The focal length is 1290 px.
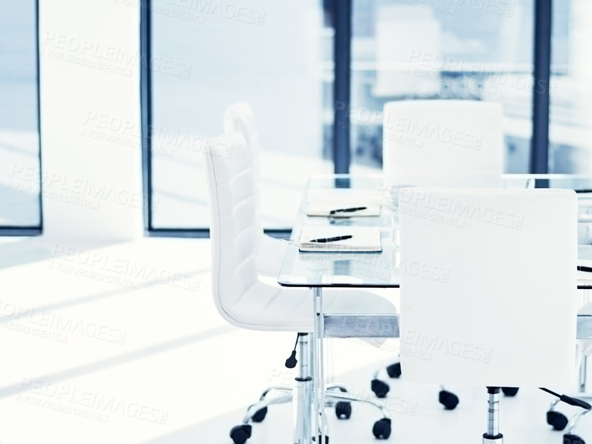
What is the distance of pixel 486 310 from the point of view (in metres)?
3.28

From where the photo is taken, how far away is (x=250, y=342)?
5.99 meters

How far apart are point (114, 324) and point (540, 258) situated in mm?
3431

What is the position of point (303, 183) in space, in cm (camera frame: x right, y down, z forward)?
(5, -25, 834)

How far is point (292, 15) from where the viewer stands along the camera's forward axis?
8.21 metres

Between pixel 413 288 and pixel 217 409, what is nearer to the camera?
pixel 413 288

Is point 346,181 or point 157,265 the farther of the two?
point 157,265

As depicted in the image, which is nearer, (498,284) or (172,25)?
(498,284)

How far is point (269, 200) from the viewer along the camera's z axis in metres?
8.41

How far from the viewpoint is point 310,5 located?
8188mm

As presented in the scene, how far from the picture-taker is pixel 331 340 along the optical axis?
19.2 ft

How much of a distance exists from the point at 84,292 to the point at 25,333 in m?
0.83

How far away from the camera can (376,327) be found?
383 cm

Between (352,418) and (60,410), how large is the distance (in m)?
1.13

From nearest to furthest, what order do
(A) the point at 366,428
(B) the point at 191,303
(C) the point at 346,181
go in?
(A) the point at 366,428
(C) the point at 346,181
(B) the point at 191,303

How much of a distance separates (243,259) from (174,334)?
1930mm

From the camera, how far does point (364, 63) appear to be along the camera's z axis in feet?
27.0

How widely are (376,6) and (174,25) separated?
4.21 ft

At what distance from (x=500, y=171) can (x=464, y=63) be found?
259 centimetres

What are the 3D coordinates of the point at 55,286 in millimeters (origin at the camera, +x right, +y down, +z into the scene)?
(-1294, 348, 7081)

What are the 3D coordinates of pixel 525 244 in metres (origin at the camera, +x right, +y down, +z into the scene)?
(0.57, 0.06, 3.20)

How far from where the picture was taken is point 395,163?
5.74 metres

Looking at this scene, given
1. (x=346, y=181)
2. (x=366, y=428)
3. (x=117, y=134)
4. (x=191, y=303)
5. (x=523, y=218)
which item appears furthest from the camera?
(x=117, y=134)
